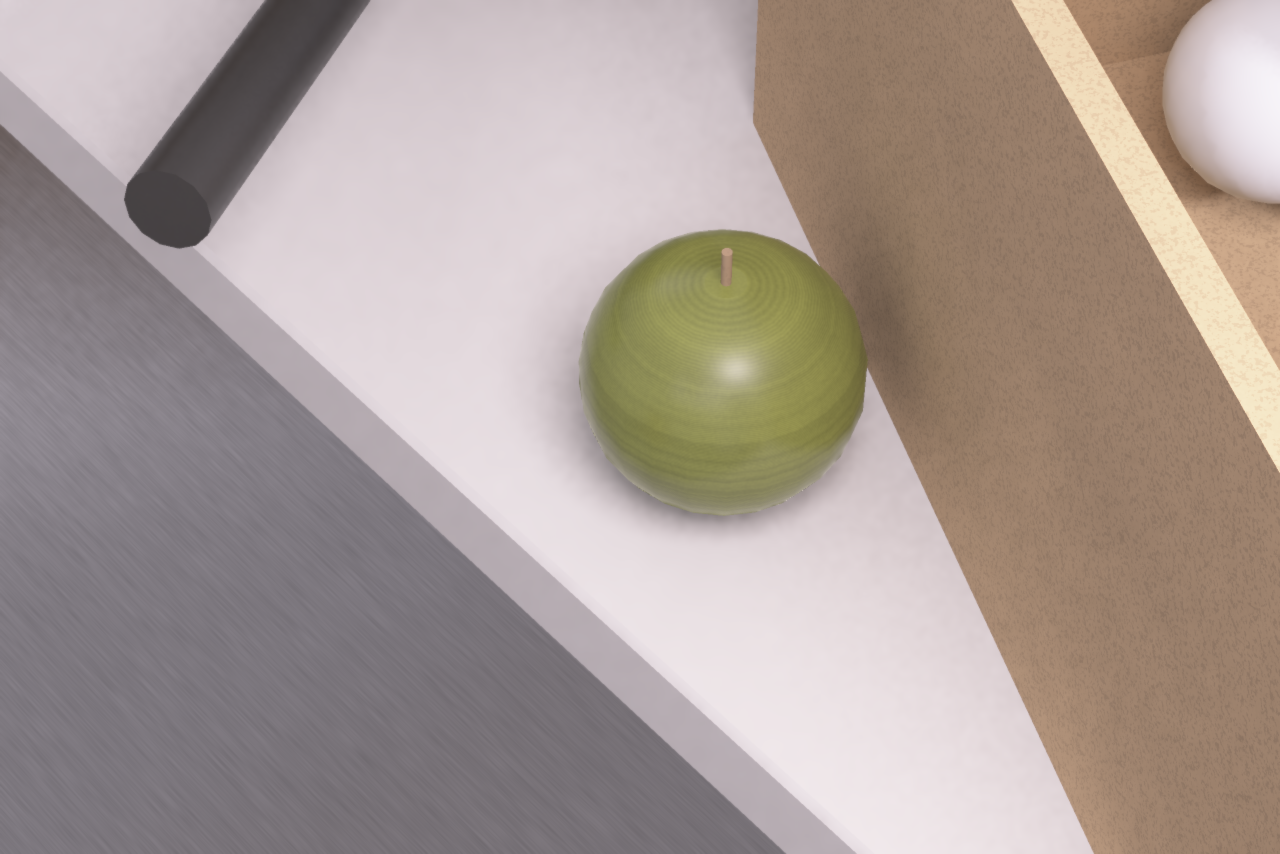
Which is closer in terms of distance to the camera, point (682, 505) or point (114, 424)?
point (682, 505)

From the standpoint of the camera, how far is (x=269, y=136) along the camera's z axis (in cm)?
70.9

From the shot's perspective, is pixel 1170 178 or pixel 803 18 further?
pixel 1170 178

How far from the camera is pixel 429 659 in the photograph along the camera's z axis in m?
1.586

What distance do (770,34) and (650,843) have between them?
2.691 ft

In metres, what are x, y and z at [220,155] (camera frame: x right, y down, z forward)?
(-0.099, -0.064, 0.688)

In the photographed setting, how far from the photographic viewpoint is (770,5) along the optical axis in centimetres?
75.0

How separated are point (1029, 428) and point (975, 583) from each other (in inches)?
2.94

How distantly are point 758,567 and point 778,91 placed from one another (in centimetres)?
13.6

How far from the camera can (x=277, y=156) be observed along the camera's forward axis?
78.6 cm

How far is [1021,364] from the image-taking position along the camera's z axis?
0.621 meters

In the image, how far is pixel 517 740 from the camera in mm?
1553

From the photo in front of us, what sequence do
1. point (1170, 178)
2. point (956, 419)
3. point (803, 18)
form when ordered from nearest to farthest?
1. point (956, 419)
2. point (803, 18)
3. point (1170, 178)

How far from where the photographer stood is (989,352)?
2.099ft

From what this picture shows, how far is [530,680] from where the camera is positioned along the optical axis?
1.577 meters

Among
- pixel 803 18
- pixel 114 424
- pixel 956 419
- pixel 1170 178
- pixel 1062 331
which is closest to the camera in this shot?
pixel 1062 331

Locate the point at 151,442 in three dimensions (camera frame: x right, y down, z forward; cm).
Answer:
(-28.1, 0.9, 168.2)

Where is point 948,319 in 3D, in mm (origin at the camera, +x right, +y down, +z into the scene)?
(70, -24, 663)

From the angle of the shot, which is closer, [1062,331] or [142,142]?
[1062,331]

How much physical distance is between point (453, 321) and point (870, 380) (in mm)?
108

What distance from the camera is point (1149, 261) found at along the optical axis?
0.536 meters

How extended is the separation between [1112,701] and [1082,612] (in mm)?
20
